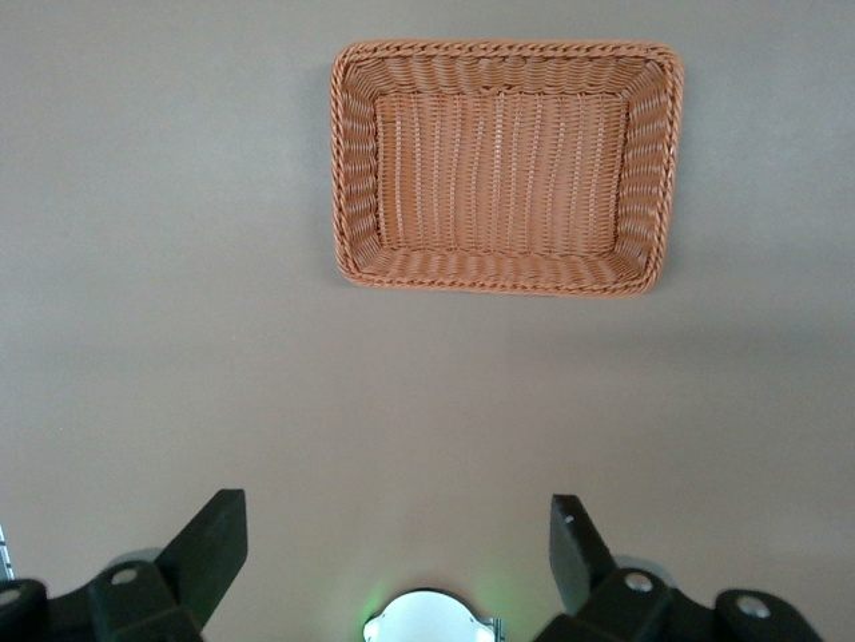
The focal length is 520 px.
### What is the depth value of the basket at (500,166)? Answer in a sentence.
Relative to the camera, the basket at (500,166) sits at a depth of 57.9 centimetres.

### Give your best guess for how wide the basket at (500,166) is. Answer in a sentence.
The basket at (500,166) measures 34.2 centimetres across.

